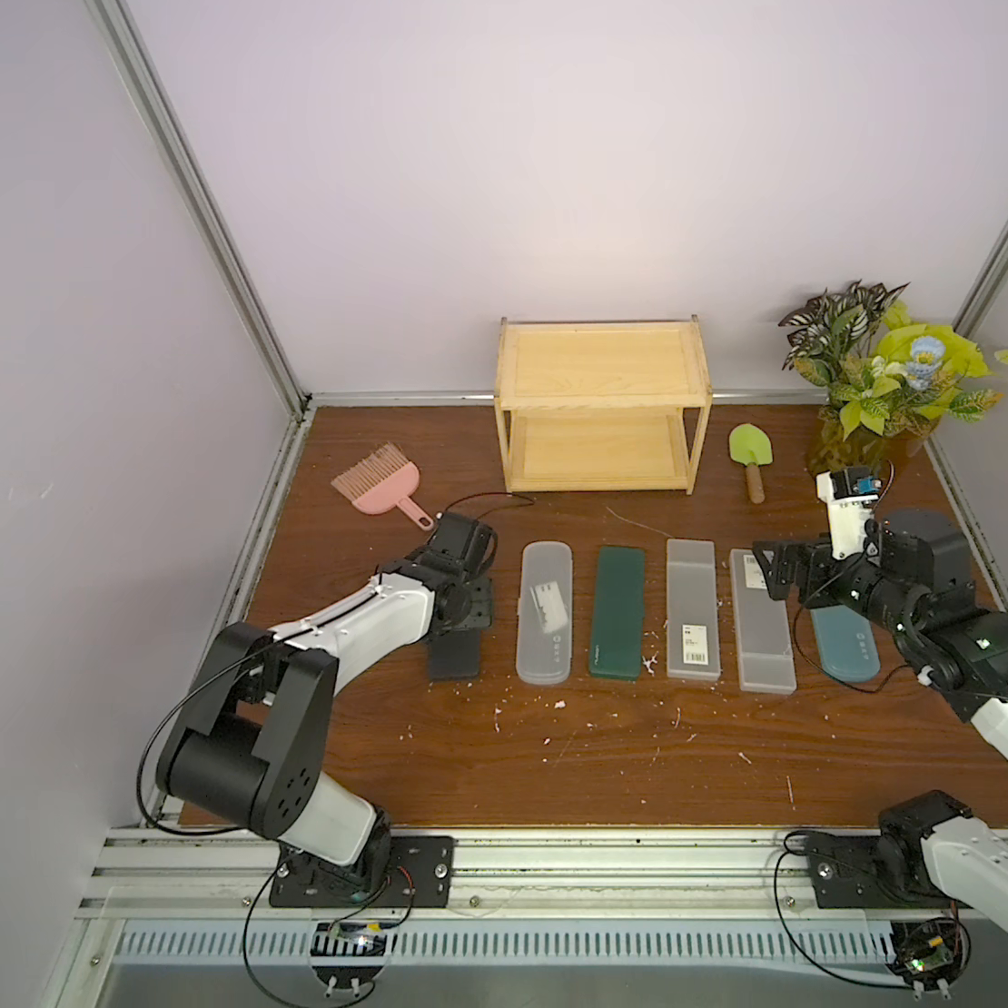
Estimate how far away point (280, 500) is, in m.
1.122
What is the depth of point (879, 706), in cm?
86.8
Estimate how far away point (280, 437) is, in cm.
124.3
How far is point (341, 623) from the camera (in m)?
0.541
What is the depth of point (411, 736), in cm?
85.2
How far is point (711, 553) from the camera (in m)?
0.995
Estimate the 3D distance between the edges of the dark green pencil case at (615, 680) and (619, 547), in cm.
19.9
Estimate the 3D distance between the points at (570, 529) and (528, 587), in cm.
12.5
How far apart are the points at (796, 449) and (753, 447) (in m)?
0.073
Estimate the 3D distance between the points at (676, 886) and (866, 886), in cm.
21.1
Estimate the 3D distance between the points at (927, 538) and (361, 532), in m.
0.818
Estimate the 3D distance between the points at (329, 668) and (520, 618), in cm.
48.4
